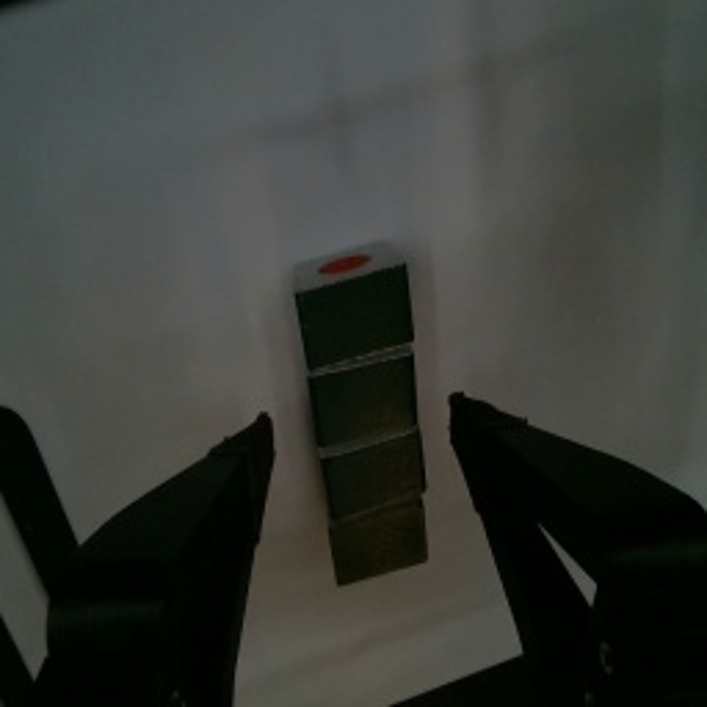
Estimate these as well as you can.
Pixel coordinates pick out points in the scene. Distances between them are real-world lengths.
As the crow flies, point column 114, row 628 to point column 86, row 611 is 0.005 m.
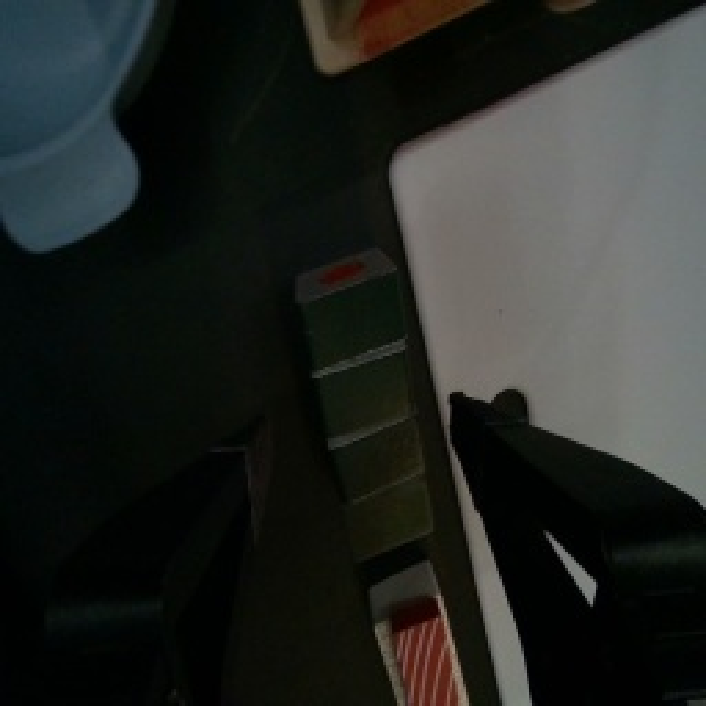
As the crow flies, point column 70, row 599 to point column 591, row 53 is 0.216 m.
